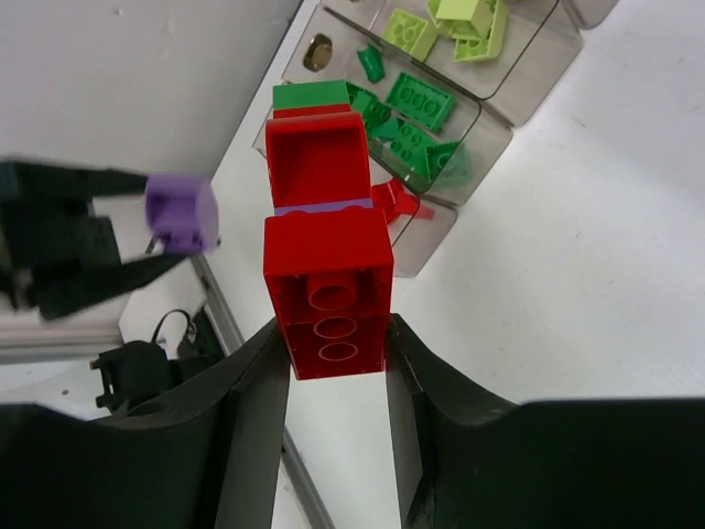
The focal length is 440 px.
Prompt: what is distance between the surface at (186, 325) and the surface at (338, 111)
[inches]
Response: 23.7in

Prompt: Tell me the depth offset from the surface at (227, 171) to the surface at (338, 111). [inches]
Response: -19.1in

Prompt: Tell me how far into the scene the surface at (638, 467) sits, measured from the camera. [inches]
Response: 1.2in

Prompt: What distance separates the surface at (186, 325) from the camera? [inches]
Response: 26.5in

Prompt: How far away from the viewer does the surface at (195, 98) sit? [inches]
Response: 25.6in

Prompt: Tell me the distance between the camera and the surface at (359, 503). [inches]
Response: 16.6in

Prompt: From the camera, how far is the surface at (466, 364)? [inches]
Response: 14.0in

